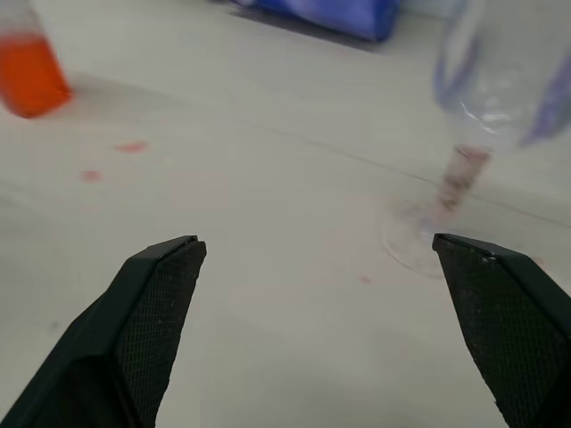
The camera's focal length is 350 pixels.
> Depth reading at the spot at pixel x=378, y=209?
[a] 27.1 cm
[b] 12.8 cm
a
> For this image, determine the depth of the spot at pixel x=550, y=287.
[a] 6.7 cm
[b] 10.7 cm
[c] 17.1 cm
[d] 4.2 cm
a
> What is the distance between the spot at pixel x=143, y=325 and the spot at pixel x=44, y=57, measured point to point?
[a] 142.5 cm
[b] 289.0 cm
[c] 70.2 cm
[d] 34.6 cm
d
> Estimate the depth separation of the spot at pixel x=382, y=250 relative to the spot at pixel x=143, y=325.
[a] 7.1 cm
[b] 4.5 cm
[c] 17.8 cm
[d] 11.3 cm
c
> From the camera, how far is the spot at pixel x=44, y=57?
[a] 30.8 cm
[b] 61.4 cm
a
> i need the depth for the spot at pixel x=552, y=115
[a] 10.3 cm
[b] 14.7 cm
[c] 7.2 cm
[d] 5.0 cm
b
